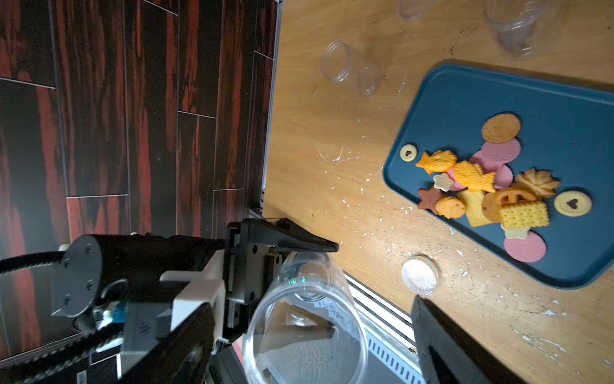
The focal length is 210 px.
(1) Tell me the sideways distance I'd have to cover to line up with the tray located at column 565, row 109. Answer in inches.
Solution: right 12.7 inches
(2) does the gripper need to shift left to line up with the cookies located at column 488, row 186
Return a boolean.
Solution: false
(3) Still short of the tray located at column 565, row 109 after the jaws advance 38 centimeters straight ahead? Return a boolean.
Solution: false
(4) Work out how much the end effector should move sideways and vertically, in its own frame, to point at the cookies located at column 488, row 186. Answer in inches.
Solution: right 10.1 inches and down 1.8 inches
